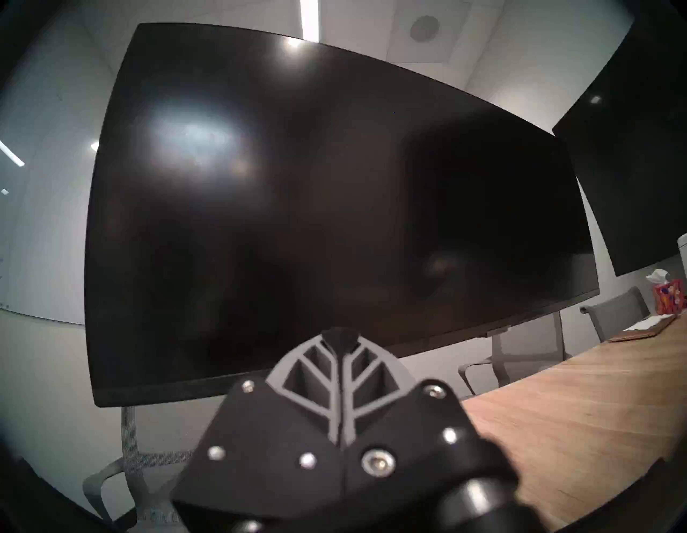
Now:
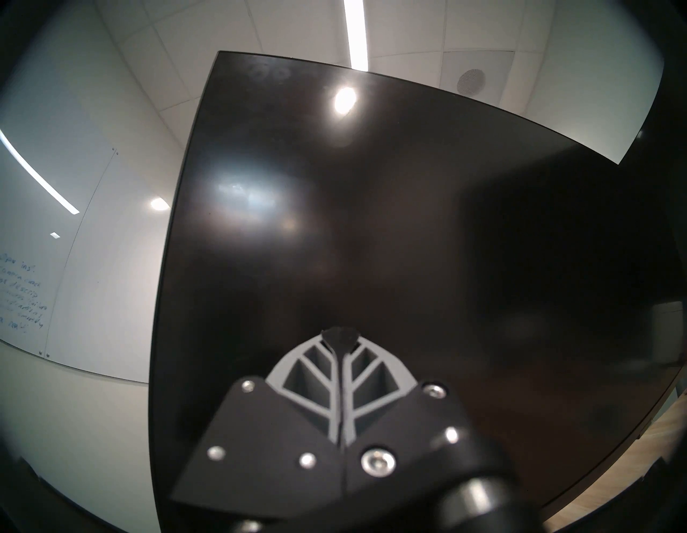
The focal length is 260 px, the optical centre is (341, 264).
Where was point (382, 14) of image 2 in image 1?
out of view
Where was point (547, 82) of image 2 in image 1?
[502, 37]
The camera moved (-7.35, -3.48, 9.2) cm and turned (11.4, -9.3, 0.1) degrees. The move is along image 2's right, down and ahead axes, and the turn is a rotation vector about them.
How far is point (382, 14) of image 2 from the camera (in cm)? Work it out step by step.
Same point in image 1: out of view, so can't triangulate
Estimated depth ≈ 138.6 cm
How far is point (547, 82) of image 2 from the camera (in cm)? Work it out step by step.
Same point in image 1: (502, 37)
Lens distortion: too large to triangulate
Estimated depth ≈ 166.0 cm
